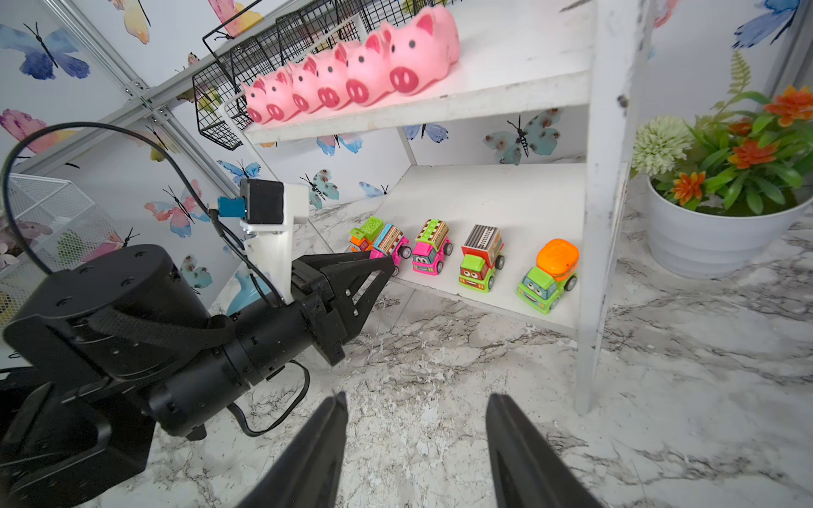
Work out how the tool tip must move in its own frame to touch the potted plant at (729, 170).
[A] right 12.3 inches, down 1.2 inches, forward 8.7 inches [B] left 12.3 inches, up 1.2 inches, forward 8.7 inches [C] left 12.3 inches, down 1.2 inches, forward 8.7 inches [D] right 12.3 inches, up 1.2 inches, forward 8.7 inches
[D] right 12.3 inches, up 1.2 inches, forward 8.7 inches
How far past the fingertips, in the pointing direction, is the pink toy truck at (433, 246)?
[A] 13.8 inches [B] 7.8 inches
[B] 7.8 inches
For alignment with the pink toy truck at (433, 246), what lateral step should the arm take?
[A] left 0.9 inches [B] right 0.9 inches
[B] right 0.9 inches
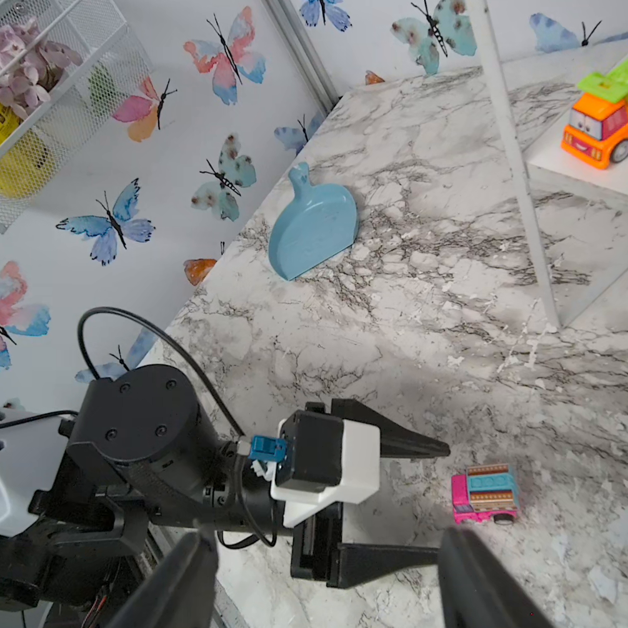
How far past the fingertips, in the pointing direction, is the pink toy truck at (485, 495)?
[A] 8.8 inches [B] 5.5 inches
[B] 5.5 inches
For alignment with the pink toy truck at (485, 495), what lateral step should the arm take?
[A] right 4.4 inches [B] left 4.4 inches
[A] right 4.4 inches
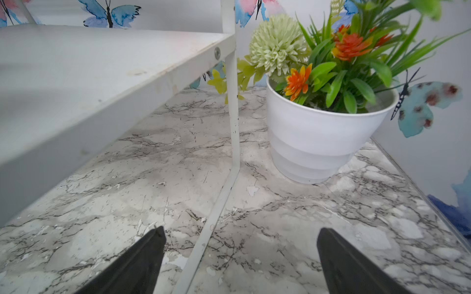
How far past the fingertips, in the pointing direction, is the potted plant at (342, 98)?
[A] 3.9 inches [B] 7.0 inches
[A] 3.9 inches
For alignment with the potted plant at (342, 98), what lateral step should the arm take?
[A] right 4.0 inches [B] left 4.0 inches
[A] right 4.0 inches
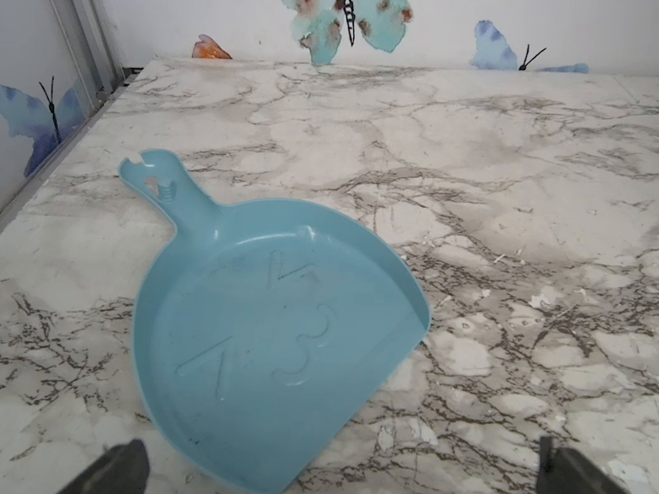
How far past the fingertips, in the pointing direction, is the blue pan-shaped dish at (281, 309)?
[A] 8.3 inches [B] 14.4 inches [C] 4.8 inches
[C] 4.8 inches
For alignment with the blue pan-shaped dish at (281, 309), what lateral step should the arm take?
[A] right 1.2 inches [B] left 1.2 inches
[B] left 1.2 inches
